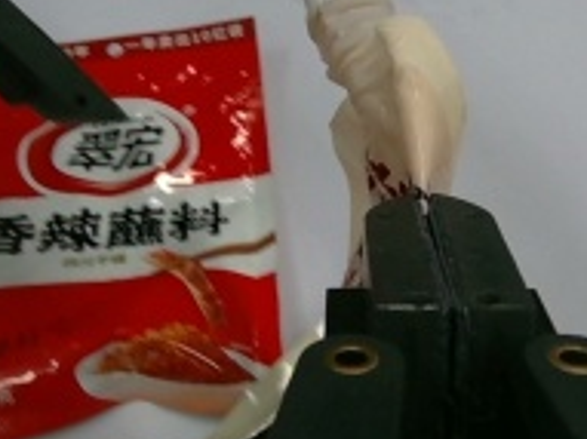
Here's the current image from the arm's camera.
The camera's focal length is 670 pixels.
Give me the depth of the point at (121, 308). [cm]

27.2 cm.

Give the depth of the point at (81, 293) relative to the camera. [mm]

281 mm.

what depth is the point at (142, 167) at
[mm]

337 mm.

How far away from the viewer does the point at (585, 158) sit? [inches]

13.7 in.

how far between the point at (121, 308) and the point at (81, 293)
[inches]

0.8 in.

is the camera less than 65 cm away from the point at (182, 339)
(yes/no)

Yes.

